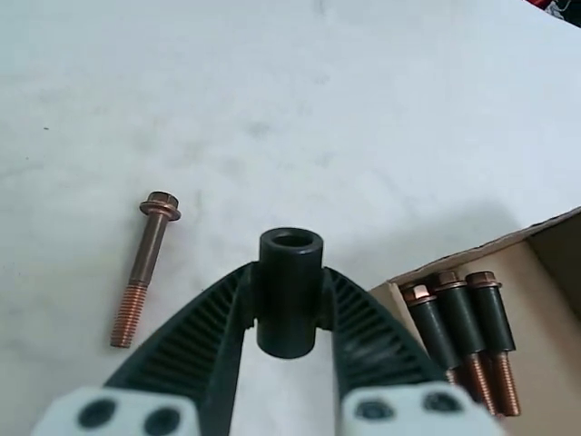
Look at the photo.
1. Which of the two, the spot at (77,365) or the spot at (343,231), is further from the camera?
The spot at (343,231).
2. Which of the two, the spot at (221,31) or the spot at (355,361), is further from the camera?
The spot at (221,31).
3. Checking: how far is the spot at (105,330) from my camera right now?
19.2 cm.
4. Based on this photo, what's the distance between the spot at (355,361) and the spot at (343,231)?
15.9 cm.
